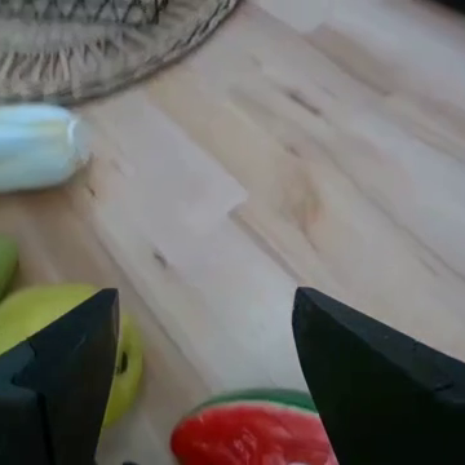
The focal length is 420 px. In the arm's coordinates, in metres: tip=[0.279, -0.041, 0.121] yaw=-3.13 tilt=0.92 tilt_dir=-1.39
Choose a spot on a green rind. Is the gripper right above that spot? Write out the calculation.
Green rind: pixel (283, 398)
Where the gripper would land: (241, 386)
Gap right in the image ≈ 0.018 m
Gap up in the image ≈ -0.007 m
Image right, in the arm's axes = (cos(yaw), sin(yaw)) = (cos(-3.13), sin(-3.13)) = (-1.000, -0.012)
Image up, in the arm's axes = (-sin(yaw), cos(yaw)) = (0.012, -1.000)
Move = gap right · image right + gap up · image up = 0.018 · (-1.000, -0.012) + (-0.007) · (0.012, -1.000) = (-0.018, 0.007) m
New position = tip + move = (0.279, -0.041) + (-0.018, 0.007) = (0.261, -0.034) m
Distance to move = √((-0.018)² + 0.007²) = 0.019 m
Lined up (within 0.02 m)? 0.019 < 0.02, so yes
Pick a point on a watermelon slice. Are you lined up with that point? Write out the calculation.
Watermelon slice: pixel (255, 426)
Where the gripper would land: (241, 386)
Gap right in the image ≈ 0.005 m
Gap up in the image ≈ -0.018 m
Image right, in the arm's axes = (cos(yaw), sin(yaw)) = (cos(-3.13), sin(-3.13)) = (-1.000, -0.012)
Image up, in the arm's axes = (-sin(yaw), cos(yaw)) = (0.012, -1.000)
Move = gap right · image right + gap up · image up = 0.005 · (-1.000, -0.012) + (-0.018) · (0.012, -1.000) = (-0.005, 0.018) m
New position = tip + move = (0.279, -0.041) + (-0.005, 0.018) = (0.274, -0.023) m
Distance to move = √((-0.005)² + 0.018²) = 0.019 m
Lined up (within 0.02 m)? 0.019 < 0.02, so yes
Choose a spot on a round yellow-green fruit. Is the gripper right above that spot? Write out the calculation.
Round yellow-green fruit: pixel (39, 304)
Where the gripper would land: (241, 386)
Gap right in the image ≈ -0.088 m
Gap up in the image ≈ 0.031 m
Image right, in the arm's axes = (cos(yaw), sin(yaw)) = (cos(-3.13), sin(-3.13)) = (-1.000, -0.012)
Image up, in the arm's axes = (-sin(yaw), cos(yaw)) = (0.012, -1.000)
Move = gap right · image right + gap up · image up = -0.088 · (-1.000, -0.012) + 0.031 · (0.012, -1.000) = (0.088, -0.030) m
New position = tip + move = (0.279, -0.041) + (0.088, -0.030) = (0.367, -0.071) m
Distance to move = √(0.088² + (-0.030)²) = 0.093 m
Lined up (within 0.02 m)? 0.093 ≥ 0.02, so no
